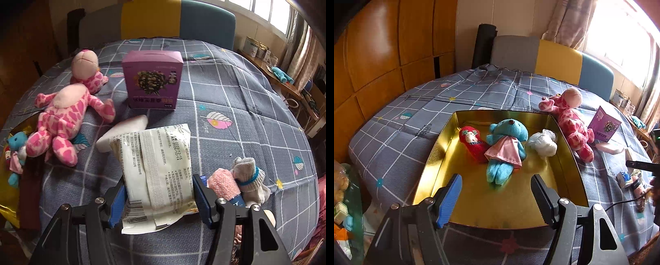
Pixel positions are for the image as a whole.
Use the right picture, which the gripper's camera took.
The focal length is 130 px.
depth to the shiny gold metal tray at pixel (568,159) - 22.8 cm
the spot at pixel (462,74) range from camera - 73.1 cm
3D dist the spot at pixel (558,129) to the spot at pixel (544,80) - 55.4 cm
